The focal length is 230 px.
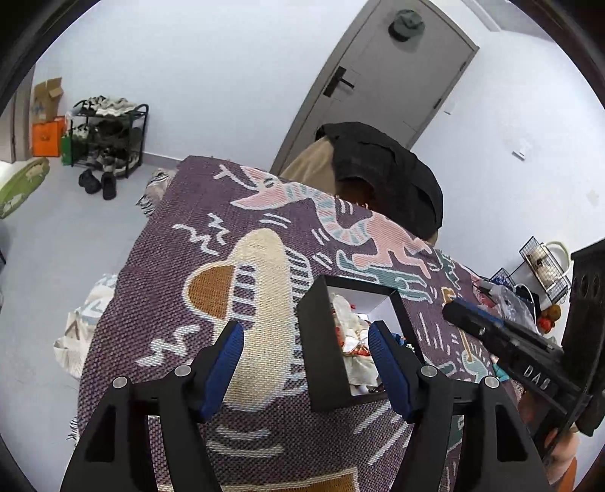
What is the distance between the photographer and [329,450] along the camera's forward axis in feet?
0.513

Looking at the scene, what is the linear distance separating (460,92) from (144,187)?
2342 mm

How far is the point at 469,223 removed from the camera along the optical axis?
3.342 feet

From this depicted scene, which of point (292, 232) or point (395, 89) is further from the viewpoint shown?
point (395, 89)

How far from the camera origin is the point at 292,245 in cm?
31.8

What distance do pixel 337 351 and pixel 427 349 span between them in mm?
221

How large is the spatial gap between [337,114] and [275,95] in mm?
439

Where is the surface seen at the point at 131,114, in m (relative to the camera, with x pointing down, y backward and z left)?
(-0.950, -0.936, 1.107)

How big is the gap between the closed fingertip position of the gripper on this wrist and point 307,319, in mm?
92

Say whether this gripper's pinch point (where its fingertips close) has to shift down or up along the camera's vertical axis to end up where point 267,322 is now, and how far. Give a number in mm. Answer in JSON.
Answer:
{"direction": "down", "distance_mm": 23}

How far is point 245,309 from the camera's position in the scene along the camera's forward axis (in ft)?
0.723

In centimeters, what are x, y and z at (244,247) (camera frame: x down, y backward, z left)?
(-1.9, -27.4, 7.2)

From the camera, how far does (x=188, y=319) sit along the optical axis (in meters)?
0.184

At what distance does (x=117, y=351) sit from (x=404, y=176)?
75.4 centimetres

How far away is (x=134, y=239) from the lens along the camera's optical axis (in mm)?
984

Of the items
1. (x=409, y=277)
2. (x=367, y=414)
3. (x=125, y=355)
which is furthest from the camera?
(x=409, y=277)

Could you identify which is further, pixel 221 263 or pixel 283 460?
pixel 221 263

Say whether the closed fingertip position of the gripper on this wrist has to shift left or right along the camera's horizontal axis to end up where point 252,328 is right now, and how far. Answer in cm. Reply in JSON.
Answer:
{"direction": "left", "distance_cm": 4.9}

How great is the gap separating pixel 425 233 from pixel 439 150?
106.2 centimetres

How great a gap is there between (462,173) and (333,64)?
1.044m

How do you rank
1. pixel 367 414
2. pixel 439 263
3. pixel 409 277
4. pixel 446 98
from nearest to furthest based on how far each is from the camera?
pixel 367 414, pixel 409 277, pixel 439 263, pixel 446 98

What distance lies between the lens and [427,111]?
130.5 centimetres

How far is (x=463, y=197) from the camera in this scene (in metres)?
1.067

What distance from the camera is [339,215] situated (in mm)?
423

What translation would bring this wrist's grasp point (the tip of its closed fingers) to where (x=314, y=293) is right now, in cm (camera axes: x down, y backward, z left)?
(-0.7, -8.7, -1.0)

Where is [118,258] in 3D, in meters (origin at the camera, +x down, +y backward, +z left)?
(-0.023, -0.873, 0.915)

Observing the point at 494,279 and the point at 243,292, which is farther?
the point at 494,279
